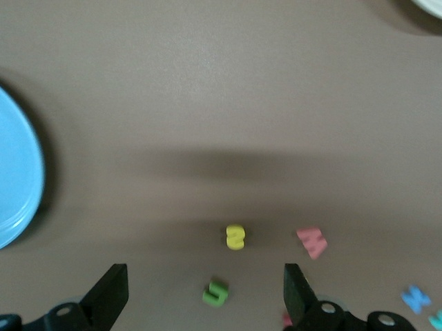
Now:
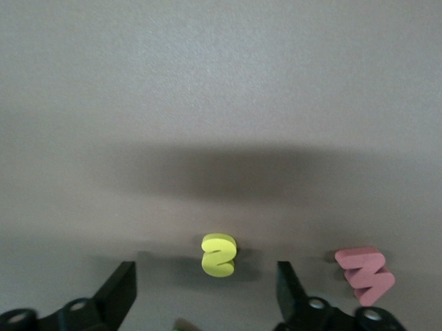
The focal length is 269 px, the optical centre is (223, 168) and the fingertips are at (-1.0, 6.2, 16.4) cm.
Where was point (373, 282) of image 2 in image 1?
[317, 246]
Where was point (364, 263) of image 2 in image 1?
[311, 236]
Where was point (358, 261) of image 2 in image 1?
[308, 235]
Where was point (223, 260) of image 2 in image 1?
[238, 240]
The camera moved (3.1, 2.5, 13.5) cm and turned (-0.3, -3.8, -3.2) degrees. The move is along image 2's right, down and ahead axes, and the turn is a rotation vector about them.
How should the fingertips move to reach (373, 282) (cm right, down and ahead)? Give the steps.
Match in image 1: (317, 246)
Lens distortion: small
Corrected for the turn = (317, 246) rotated by (0.3, 3.8, 3.2) degrees = (333, 252)
Shift in x = 333 - 373 = -40 px
Pixels from centre = 333 - 223 = 110 px
Depth = (focal length * move right - pixels from centre * move ahead) / shift = (269 * 3.1 - 110 * 13.5) / (-40) = (833.9 - 1485) / (-40) = -651.1 / (-40) = 16.3 cm
Right of the camera ≈ 9.3 cm
Down from the camera ≈ 7.0 cm
Offset = (right, down, depth) - fingertips = (9.3, 7.0, 16.3) - (-1.0, 6.2, 16.4) = (10.3, 0.8, -0.1) cm
Would the fingertips close on that exact spot? no
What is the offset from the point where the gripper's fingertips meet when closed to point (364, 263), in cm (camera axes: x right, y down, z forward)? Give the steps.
Match in image 1: (311, 236)
Lens distortion: small
Corrected for the turn = (311, 236) rotated by (0.3, 3.8, 3.2) degrees = (327, 242)
Shift in x = 327 - 364 = -37 px
Pixels from centre = 327 - 223 = 104 px
Depth = (focal length * move right - pixels from centre * move ahead) / shift = (269 * 3.1 - 104 * 13.5) / (-37) = (833.9 - 1404) / (-37) = -570.1 / (-37) = 15.4 cm
Right of the camera = (x - centre x) * depth / focal length = (364 - 223) * 15.4 / 269 = 8.1 cm
Down from the camera = (y - centre y) * depth / focal length = (263 - 168) * 15.4 / 269 = 5.4 cm
Offset = (right, down, depth) - fingertips = (8.1, 5.4, 15.4) - (-1.0, 6.2, 16.4) = (9.1, -0.8, -1.0) cm
Would the fingertips close on that exact spot? no
